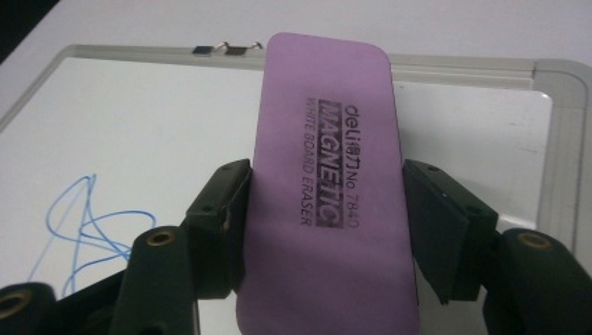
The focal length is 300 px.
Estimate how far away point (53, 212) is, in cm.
21.1
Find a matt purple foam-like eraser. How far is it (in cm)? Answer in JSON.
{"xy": [330, 281], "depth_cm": 7.8}
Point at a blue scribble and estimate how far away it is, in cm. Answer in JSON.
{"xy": [91, 237], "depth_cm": 18.7}
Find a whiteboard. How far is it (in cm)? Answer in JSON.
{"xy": [120, 137], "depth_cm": 22.4}
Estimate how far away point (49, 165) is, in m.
0.240
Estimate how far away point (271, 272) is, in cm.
8.0
